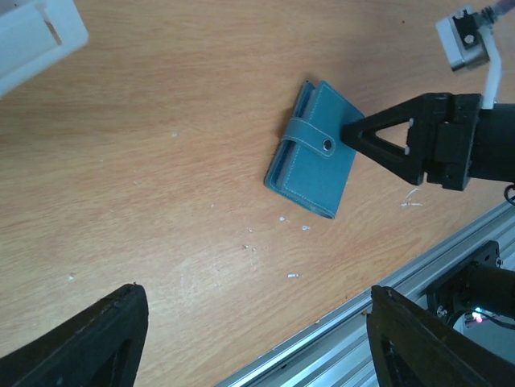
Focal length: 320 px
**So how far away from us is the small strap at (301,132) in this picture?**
Its depth is about 26.0 cm.

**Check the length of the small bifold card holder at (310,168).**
It's 10.4 cm long.

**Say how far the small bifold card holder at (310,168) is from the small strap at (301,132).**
That's roughly 3.1 cm.

